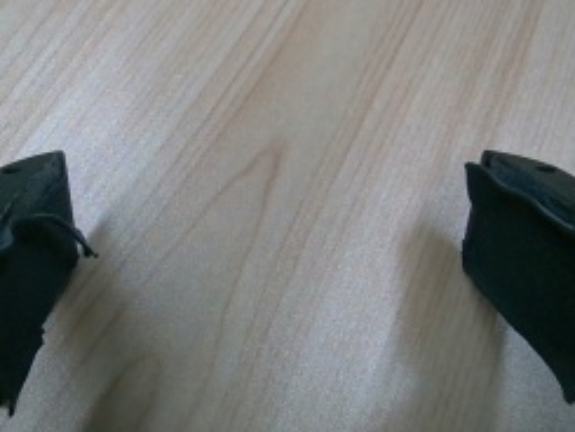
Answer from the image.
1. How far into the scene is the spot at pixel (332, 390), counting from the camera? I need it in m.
0.093 meters.
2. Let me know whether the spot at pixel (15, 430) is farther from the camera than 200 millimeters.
No.
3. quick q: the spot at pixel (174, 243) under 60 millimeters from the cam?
No.
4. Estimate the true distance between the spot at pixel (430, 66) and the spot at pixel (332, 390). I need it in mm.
78 millimeters.
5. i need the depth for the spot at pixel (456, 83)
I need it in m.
0.123 meters.
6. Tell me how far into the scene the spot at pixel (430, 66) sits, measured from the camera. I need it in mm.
124 millimeters.
